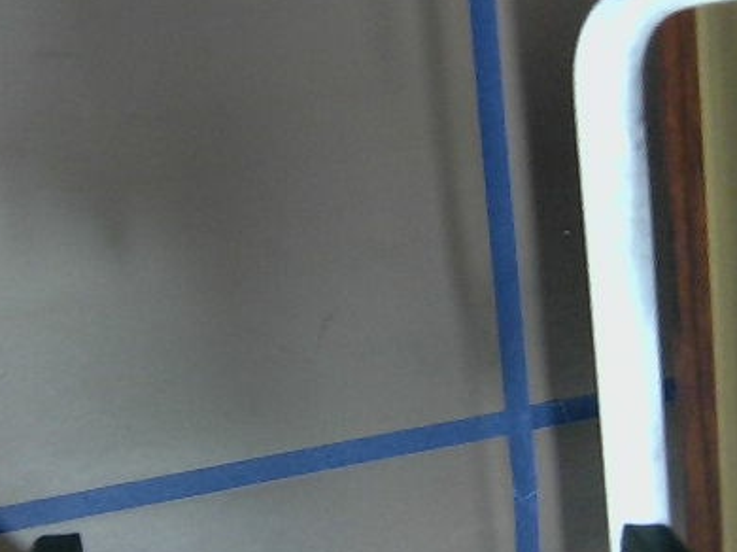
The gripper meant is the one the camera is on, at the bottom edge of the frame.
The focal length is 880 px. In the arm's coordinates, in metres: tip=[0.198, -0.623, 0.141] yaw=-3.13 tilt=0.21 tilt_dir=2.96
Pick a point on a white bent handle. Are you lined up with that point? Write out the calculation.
White bent handle: pixel (609, 97)
Where the gripper would land: (229, 336)
Error right in the picture ≈ 0.053 m
Error up in the picture ≈ 0.080 m
Picture right, in the arm's axes = (cos(yaw), sin(yaw)) = (cos(-3.13), sin(-3.13)) = (-1.000, -0.012)
Picture up, in the arm's axes = (-sin(yaw), cos(yaw)) = (0.012, -1.000)
Move = error right · picture right + error up · picture up = 0.053 · (-1.000, -0.012) + 0.080 · (0.012, -1.000) = (-0.052, -0.081) m
Goal = tip + move = (0.198, -0.623) + (-0.052, -0.081) = (0.146, -0.704) m
Length of the move = √((-0.052)² + (-0.081)²) = 0.096 m
Lined up (within 0.02 m)? 0.096 ≥ 0.02, so no
